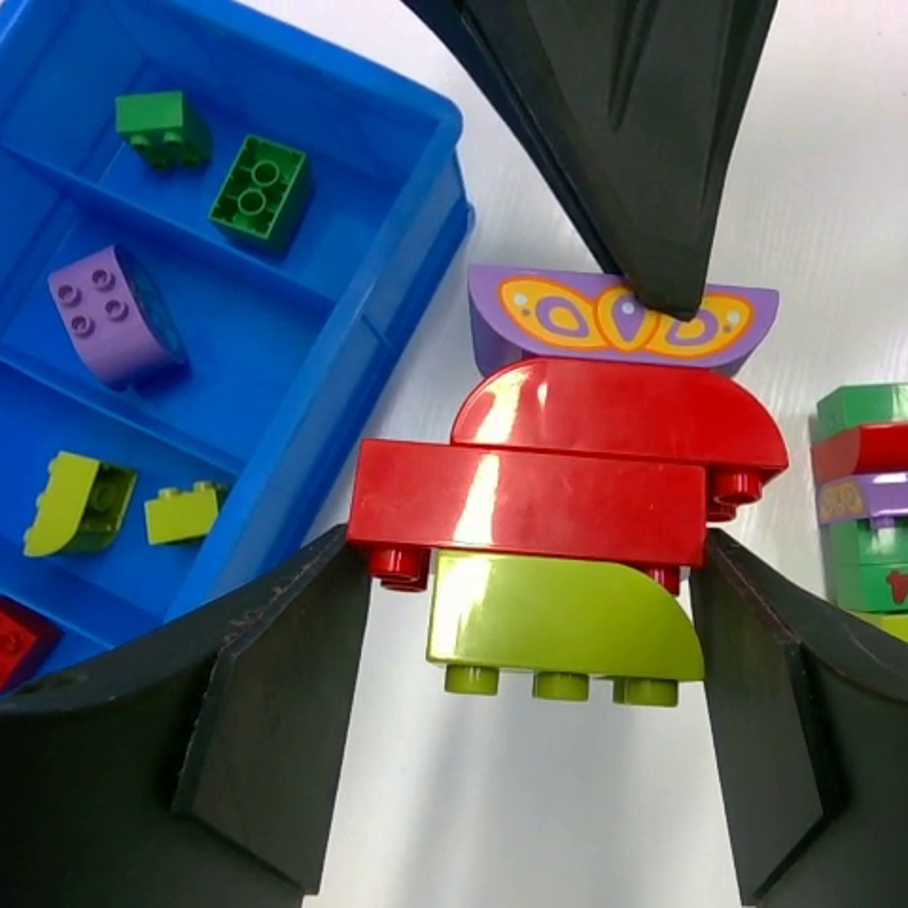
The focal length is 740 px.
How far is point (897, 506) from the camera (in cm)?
29.7
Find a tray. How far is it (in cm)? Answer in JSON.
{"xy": [407, 209], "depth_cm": 28.8}
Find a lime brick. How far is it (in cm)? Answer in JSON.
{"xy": [558, 634], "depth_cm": 12.3}
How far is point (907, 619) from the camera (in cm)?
28.8
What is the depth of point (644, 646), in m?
0.123
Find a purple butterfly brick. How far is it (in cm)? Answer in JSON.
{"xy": [625, 320], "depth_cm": 14.1}
